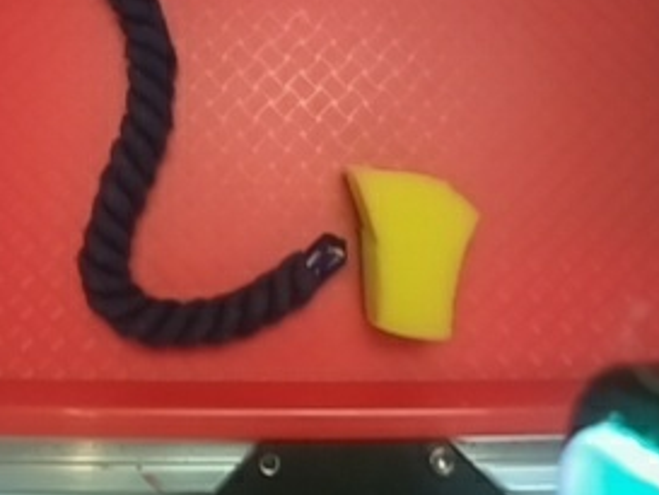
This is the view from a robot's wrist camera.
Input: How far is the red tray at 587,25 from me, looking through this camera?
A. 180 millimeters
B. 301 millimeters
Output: B
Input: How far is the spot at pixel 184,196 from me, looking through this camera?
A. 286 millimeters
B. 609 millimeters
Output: A
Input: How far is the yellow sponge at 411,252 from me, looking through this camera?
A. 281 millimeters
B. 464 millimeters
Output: A
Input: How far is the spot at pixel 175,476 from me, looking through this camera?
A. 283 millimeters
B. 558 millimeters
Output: A
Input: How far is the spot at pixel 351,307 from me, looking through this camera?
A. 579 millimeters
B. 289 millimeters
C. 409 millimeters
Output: B
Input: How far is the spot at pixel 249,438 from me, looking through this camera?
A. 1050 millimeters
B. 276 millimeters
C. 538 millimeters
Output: B
